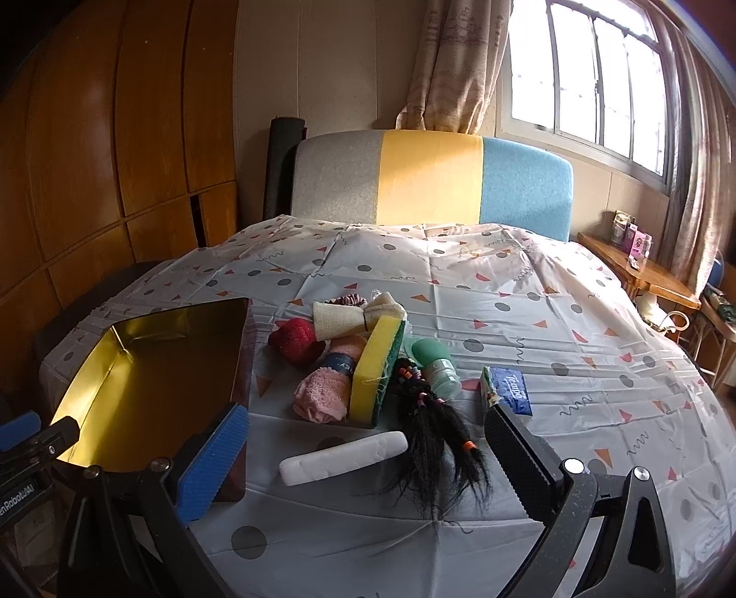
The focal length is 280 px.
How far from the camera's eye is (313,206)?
1.079 m

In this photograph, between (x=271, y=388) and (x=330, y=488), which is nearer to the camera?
(x=330, y=488)

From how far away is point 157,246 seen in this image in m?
0.950

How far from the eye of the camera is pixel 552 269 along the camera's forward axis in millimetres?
545

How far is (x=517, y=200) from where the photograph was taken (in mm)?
859

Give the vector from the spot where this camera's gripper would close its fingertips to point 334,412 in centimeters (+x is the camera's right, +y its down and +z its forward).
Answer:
(-3.1, 5.0, 12.9)

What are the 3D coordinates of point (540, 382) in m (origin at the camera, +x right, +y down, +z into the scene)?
(0.235, 0.082, 0.323)

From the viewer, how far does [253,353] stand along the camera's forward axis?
0.365m

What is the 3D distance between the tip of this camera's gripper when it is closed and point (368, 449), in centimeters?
8.7

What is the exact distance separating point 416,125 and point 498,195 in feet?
1.542

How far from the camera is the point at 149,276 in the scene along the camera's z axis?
63.9cm

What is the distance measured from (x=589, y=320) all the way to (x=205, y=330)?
2.284 ft

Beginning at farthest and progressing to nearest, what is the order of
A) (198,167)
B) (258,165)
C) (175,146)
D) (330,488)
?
(258,165) → (198,167) → (175,146) → (330,488)

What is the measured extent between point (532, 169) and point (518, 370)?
87.8 cm

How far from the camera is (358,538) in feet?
0.576

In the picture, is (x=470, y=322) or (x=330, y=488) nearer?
(x=330, y=488)

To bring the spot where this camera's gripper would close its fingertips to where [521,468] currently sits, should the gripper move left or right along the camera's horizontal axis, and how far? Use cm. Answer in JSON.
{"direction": "right", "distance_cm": 4.9}

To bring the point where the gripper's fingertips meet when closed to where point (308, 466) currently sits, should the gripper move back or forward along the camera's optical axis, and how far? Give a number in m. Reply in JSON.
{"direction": "forward", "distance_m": 0.051}

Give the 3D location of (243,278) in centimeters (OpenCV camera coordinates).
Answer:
(-26.3, -9.1, 56.5)

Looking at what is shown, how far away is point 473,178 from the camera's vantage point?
87.9cm

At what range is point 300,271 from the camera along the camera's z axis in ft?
1.910

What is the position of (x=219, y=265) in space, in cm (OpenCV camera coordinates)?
(-37.3, -14.2, 64.4)

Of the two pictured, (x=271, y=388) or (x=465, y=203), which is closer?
(x=271, y=388)

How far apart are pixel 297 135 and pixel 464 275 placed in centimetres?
106.2

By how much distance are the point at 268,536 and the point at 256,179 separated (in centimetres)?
161.4

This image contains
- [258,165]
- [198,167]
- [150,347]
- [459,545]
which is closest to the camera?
[459,545]

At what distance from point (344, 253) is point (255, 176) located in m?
1.103
